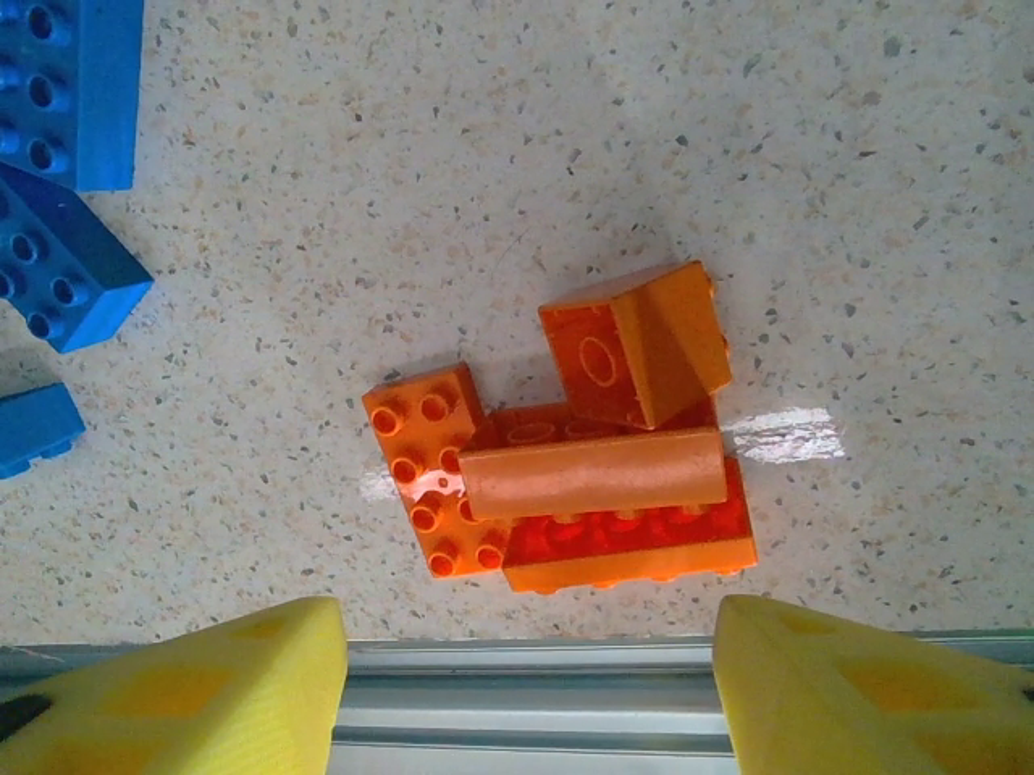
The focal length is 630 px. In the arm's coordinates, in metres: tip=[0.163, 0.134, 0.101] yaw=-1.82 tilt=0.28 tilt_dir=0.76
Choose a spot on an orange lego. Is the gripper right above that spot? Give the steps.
Orange lego: at (640, 351)
Where the gripper would land: (589, 462)
Offset right in the image ≈ 0.011 m
Offset up in the image ≈ 0.027 m
Image right, in the arm's axes = (cos(yaw), sin(yaw)) = (cos(-1.82), sin(-1.82)) = (-0.247, -0.969)
Image up, in the arm's axes = (-sin(yaw), cos(yaw)) = (0.969, -0.247)
Move = offset right × image right + offset up × image up = 0.011 × (-0.247, -0.969) + 0.027 × (0.969, -0.247) = (0.023, -0.017) m
New position = tip + move = (0.163, 0.134) + (0.023, -0.017) = (0.186, 0.117) m
Distance to move = √(0.023² + (-0.017)²) = 0.029 m
Lined up (within 0.02 m)? 0.029 ≥ 0.02, so no
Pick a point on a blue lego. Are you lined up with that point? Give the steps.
Blue lego: at (70, 52)
Where the gripper would land: (589, 462)
Offset right in the image ≈ -0.135 m
Offset up in the image ≈ 0.098 m
Image right, in the arm's axes = (cos(yaw), sin(yaw)) = (cos(-1.82), sin(-1.82)) = (-0.247, -0.969)
Image up, in the arm's axes = (-sin(yaw), cos(yaw)) = (0.969, -0.247)
Move = offset right × image right + offset up × image up = -0.135 × (-0.247, -0.969) + 0.098 × (0.969, -0.247) = (0.128, 0.107) m
New position = tip + move = (0.163, 0.134) + (0.128, 0.107) = (0.291, 0.241) m
Distance to move = √(0.128² + 0.107²) = 0.167 m
Lined up (within 0.02 m)? 0.167 ≥ 0.02, so no
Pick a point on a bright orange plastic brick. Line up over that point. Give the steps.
Bright orange plastic brick: at (605, 548)
Where the gripper would land: (589, 462)
Offset right in the image ≈ 0.004 m
Offset up in the image ≈ -0.024 m
Image right, in the arm's axes = (cos(yaw), sin(yaw)) = (cos(-1.82), sin(-1.82)) = (-0.247, -0.969)
Image up, in the arm's axes = (-sin(yaw), cos(yaw)) = (0.969, -0.247)
Move = offset right × image right + offset up × image up = 0.004 × (-0.247, -0.969) + (-0.024) × (0.969, -0.247) = (-0.024, 0.002) m
New position = tip + move = (0.163, 0.134) + (-0.024, 0.002) = (0.139, 0.136) m
Distance to move = √((-0.024)² + 0.002²) = 0.024 m
Lined up already (within 0.02 m)? 0.024 ≥ 0.02, so no
